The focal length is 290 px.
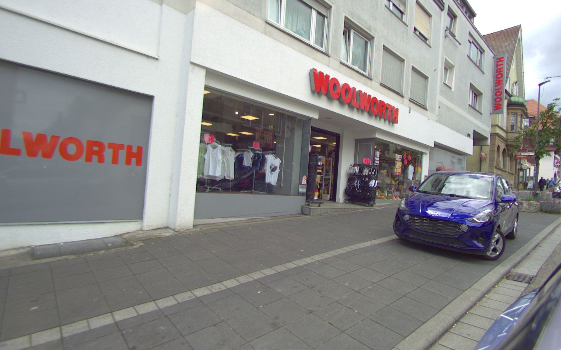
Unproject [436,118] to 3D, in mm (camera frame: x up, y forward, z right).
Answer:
(2452, 13954, 7692)

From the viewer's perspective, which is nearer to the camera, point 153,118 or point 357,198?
point 153,118

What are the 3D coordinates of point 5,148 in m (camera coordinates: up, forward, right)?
(0.35, 4.47, -4.17)

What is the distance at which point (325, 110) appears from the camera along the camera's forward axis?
9.04 meters

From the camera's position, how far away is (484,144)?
2337 cm

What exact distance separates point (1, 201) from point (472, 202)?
25.1ft

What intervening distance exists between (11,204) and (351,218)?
711cm

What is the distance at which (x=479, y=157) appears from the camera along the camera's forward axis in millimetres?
23491

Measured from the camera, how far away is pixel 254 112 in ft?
35.4

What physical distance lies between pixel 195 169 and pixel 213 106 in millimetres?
5037

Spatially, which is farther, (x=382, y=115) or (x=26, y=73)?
(x=382, y=115)

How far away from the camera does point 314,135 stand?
1501cm

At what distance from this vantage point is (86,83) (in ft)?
16.9

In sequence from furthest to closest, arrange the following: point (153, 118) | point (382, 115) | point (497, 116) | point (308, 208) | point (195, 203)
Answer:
1. point (497, 116)
2. point (382, 115)
3. point (308, 208)
4. point (195, 203)
5. point (153, 118)

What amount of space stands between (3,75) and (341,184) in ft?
31.9

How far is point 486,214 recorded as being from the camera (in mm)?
4951

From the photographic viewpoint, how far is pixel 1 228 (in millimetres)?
4475

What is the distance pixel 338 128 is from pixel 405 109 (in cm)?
306

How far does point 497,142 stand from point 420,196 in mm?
22453

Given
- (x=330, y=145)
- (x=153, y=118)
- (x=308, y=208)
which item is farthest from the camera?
(x=330, y=145)

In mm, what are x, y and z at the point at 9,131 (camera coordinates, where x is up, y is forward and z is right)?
(602, 4499, -4152)

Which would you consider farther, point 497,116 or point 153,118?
point 497,116

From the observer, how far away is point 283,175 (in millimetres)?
8937
